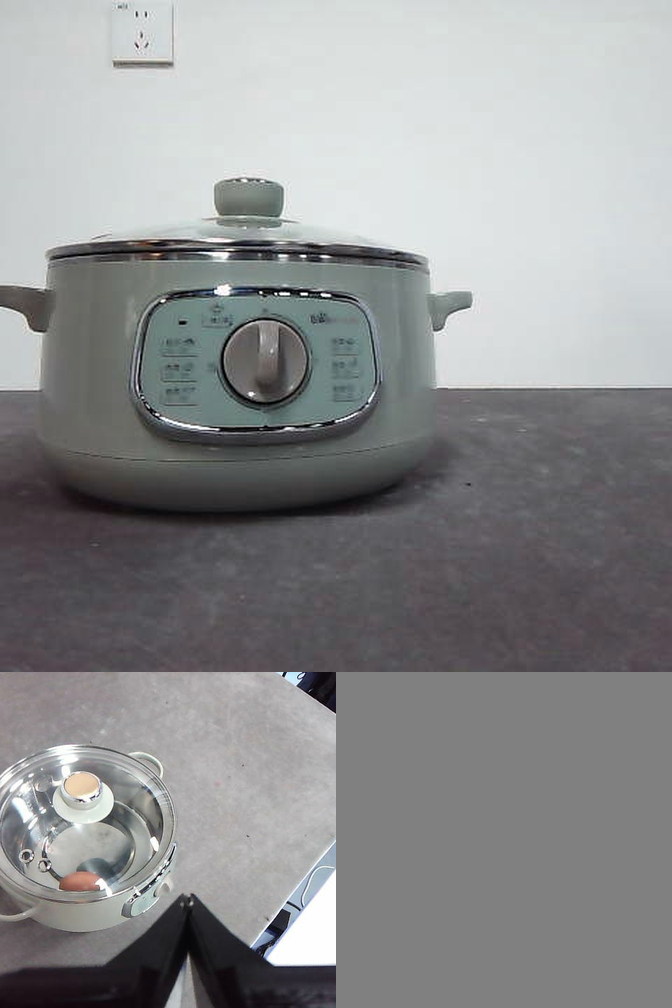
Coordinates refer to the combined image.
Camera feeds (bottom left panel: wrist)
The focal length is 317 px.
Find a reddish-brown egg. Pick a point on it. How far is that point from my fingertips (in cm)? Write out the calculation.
Where the fingertips would meet: at (186, 904), depth ≈ 13.3 cm
Reddish-brown egg: at (81, 880), depth ≈ 40.3 cm
Ahead = object depth - fingertip depth = 40.3 - 13.3 = 27.0 cm
Right of the fingertips ≈ -13.4 cm
Down from the fingertips ≈ 2.4 cm
Straight-line distance = √(ahead² + right² + down²) = √(27.0² + (-13.4)² + 2.4²) = 30.2 cm
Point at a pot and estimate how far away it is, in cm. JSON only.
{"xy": [73, 841], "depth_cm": 52.2}
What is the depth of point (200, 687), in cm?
81.8
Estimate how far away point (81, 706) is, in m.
0.701
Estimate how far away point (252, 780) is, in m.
0.691
